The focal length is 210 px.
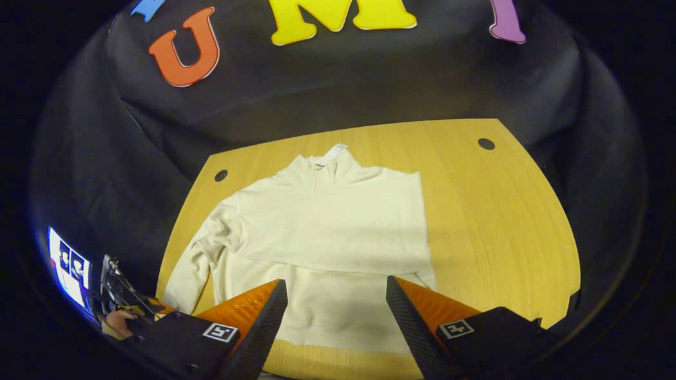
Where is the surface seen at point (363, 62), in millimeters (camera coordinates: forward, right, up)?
(439, 67, 379)

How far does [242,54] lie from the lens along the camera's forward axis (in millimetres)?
399

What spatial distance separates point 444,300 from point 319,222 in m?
0.351

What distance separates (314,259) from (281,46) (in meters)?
0.582

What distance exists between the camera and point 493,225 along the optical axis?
34.3 centimetres

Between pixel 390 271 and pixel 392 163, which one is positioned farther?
pixel 392 163

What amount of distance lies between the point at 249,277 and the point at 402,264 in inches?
11.99

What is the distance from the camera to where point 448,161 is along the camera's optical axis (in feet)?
1.591

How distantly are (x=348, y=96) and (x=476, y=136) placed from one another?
425 mm

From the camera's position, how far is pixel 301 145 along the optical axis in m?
0.654

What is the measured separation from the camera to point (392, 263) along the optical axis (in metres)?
0.342

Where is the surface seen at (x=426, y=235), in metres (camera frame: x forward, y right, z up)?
(0.369, 0.175, -0.101)

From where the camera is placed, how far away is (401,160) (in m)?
0.521

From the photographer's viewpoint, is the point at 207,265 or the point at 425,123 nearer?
the point at 207,265

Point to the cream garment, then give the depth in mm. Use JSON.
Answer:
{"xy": [323, 234], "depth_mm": 410}

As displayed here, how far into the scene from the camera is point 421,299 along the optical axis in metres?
0.104

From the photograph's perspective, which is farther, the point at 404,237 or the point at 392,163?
the point at 392,163

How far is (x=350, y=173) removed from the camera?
51.9 cm

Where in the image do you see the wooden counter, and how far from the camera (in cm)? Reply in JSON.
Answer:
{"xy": [489, 221], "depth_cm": 35.1}
